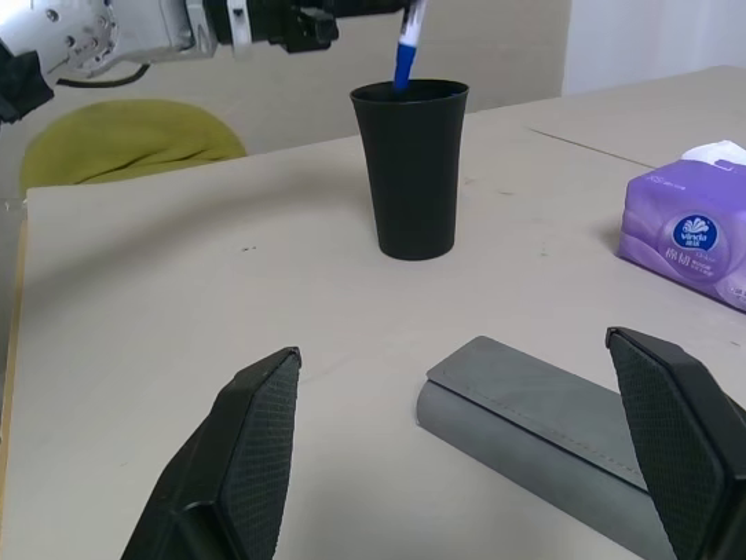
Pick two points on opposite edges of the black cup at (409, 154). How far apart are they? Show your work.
Physical span ≈ 12.6 cm
Opposite edges: (409, 87), (409, 259)
Span in pixels = 259 − 87 = 172 px
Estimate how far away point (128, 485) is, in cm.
24.8
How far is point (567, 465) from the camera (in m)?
0.22
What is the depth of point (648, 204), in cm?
36.3
